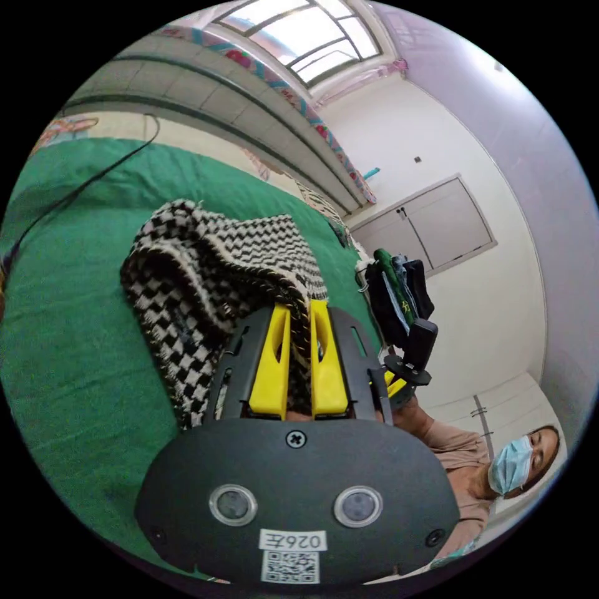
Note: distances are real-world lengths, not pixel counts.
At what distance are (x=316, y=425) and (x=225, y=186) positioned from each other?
1.534 feet

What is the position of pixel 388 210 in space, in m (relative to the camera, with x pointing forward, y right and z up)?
(2.214, 1.258, 1.392)

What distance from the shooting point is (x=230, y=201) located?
0.340m

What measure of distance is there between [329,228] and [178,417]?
90.9 centimetres

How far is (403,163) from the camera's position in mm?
1891

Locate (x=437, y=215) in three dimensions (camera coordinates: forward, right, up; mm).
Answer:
(1871, 1904, 1262)

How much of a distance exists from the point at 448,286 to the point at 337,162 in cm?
212.2

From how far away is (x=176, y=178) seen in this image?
0.769 feet

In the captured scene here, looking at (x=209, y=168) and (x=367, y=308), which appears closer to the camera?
(x=209, y=168)

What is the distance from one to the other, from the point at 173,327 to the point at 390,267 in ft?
2.883

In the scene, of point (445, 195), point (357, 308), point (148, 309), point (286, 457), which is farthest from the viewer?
point (445, 195)

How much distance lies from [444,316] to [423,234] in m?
1.205

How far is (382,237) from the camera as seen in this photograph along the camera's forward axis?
2366mm

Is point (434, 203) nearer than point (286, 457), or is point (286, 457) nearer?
point (286, 457)

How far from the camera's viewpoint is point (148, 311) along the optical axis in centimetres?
15.6

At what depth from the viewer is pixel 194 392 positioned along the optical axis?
16.9cm

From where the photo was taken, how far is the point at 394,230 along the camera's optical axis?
2.252 metres

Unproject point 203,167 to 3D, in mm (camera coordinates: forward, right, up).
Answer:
(293, -232, 316)

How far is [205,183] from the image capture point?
0.290 m

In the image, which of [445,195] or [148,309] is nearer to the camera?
[148,309]

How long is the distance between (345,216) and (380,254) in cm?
207.2

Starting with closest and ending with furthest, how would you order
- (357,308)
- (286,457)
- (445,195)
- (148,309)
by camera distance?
1. (286,457)
2. (148,309)
3. (357,308)
4. (445,195)

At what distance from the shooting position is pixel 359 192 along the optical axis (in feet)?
6.430
